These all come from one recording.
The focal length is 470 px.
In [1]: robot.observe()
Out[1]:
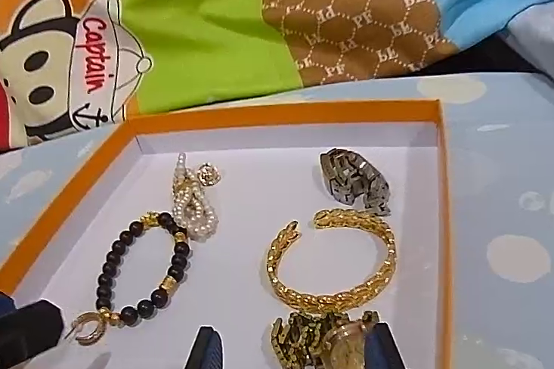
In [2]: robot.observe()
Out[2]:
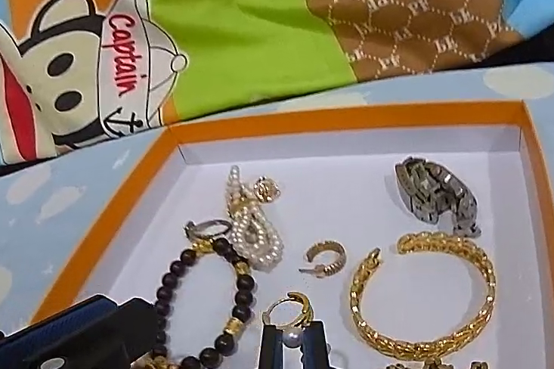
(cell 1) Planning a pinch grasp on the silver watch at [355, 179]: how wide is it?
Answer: approx. 2.6 cm
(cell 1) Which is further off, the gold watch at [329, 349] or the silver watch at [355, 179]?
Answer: the silver watch
